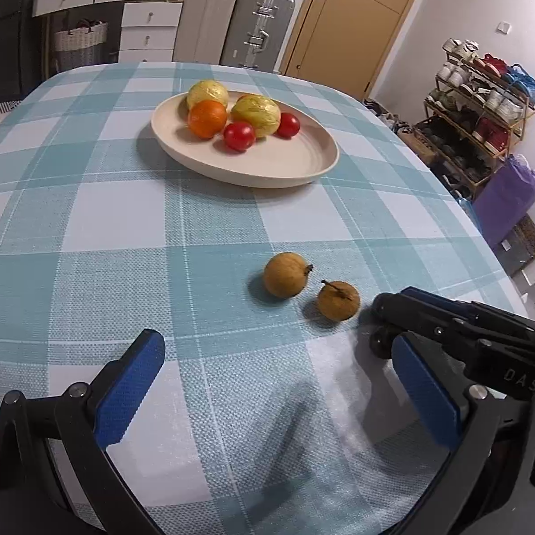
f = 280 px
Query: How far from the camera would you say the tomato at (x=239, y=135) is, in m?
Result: 0.239 meters
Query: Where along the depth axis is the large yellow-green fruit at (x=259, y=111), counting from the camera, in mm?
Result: 248 millimeters
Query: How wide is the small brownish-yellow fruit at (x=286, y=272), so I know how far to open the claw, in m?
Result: 0.026 meters
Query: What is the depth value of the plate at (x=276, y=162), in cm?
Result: 26.6 centimeters
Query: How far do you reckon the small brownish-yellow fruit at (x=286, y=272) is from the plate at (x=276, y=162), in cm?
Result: 15.0 centimeters
